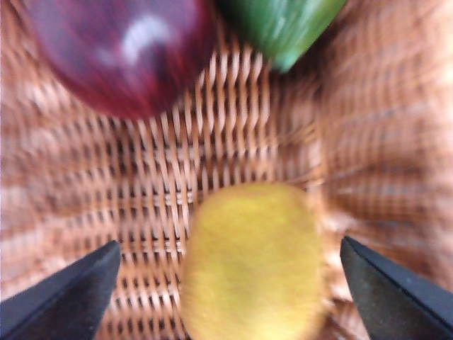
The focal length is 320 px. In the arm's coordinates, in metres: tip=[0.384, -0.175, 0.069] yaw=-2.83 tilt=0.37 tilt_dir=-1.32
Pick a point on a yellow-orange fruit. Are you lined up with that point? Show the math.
Yellow-orange fruit: at (255, 263)
Spot straight below the gripper: (234, 247)
Offset right in the image ≈ 0.006 m
Offset up in the image ≈ -0.002 m
Image right, in the arm's axes = (cos(yaw), sin(yaw)) = (cos(-2.83), sin(-2.83)) = (-0.952, -0.307)
Image up, in the arm's axes = (-sin(yaw), cos(yaw)) = (0.307, -0.952)
Move = offset right × image right + offset up × image up = 0.006 × (-0.952, -0.307) + (-0.002) × (0.307, -0.952) = (-0.006, 0.000) m
New position = tip + move = (0.384, -0.175) + (-0.006, 0.000) = (0.378, -0.175) m
Distance to move = √((-0.006)² + 0.000²) = 0.006 m
Lined up (within 0.02 m)? 0.006 < 0.02, so yes
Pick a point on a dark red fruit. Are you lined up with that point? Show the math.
Dark red fruit: at (121, 53)
Spot straight below the gripper: (234, 247)
Offset right in the image ≈ -0.034 m
Offset up in the image ≈ 0.064 m
Image right, in the arm's axes = (cos(yaw), sin(yaw)) = (cos(-2.83), sin(-2.83)) = (-0.952, -0.307)
Image up, in the arm's axes = (-sin(yaw), cos(yaw)) = (0.307, -0.952)
Move = offset right × image right + offset up × image up = -0.034 × (-0.952, -0.307) + 0.064 × (0.307, -0.952) = (0.052, -0.050) m
New position = tip + move = (0.384, -0.175) + (0.052, -0.050) = (0.436, -0.225) m
Distance to move = √(0.052² + (-0.050)²) = 0.072 m
Lined up (within 0.02 m)? 0.072 ≥ 0.02, so no
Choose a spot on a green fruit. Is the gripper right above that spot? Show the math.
Green fruit: at (283, 24)
Spot straight below the gripper: (234, 247)
Offset right in the image ≈ 0.017 m
Offset up in the image ≈ 0.078 m
Image right, in the arm's axes = (cos(yaw), sin(yaw)) = (cos(-2.83), sin(-2.83)) = (-0.952, -0.307)
Image up, in the arm's axes = (-sin(yaw), cos(yaw)) = (0.307, -0.952)
Move = offset right × image right + offset up × image up = 0.017 × (-0.952, -0.307) + 0.078 × (0.307, -0.952) = (0.008, -0.079) m
New position = tip + move = (0.384, -0.175) + (0.008, -0.079) = (0.392, -0.254) m
Distance to move = √(0.008² + (-0.079)²) = 0.079 m
Lined up (within 0.02 m)? 0.079 ≥ 0.02, so no
